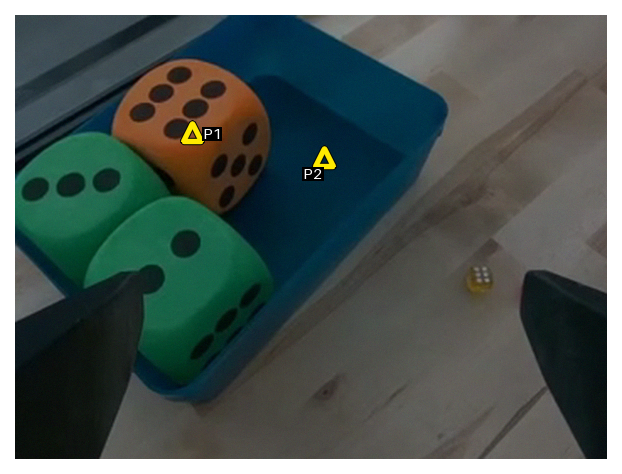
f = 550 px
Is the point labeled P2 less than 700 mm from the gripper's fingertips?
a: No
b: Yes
b
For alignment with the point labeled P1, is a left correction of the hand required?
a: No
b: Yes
b
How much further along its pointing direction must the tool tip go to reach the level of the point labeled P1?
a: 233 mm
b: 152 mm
a
